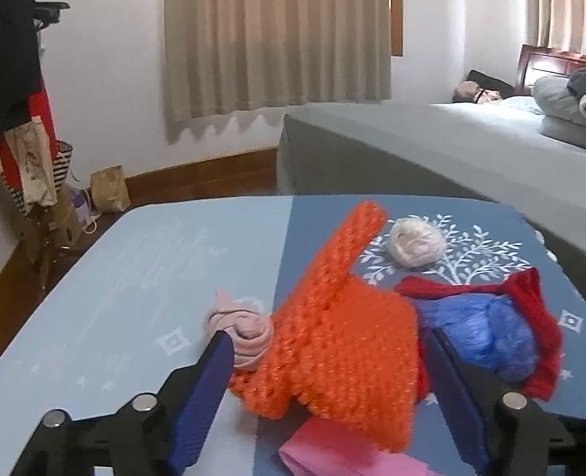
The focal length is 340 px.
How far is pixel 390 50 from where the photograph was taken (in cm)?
203.3

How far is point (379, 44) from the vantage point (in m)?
1.991

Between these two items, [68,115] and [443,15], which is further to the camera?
[443,15]

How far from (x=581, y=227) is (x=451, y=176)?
35.2cm

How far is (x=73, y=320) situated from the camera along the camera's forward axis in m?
0.273

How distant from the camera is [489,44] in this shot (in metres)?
2.254

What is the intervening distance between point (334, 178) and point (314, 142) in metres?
0.210

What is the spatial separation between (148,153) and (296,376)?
6.642 feet

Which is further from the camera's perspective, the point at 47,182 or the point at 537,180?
the point at 47,182

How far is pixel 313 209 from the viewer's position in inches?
17.35

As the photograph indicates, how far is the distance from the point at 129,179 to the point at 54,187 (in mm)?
794

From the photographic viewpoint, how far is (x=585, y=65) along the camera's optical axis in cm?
147.7

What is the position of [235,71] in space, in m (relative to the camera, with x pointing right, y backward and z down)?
(-0.356, -1.802, -0.977)

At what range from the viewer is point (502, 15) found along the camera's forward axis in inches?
79.47

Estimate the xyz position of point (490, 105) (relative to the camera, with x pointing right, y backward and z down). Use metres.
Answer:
(1.336, -1.907, -0.932)

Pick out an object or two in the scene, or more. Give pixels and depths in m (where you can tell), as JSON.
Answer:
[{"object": "orange net", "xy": [345, 355]}, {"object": "blue bag", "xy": [483, 333], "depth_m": 0.187}, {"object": "table", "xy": [152, 289], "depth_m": 0.315}, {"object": "pink ball", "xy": [241, 328], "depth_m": 0.190}, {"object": "white ball", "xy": [414, 242], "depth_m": 0.303}]

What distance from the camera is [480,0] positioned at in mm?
2138

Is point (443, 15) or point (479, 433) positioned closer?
point (479, 433)
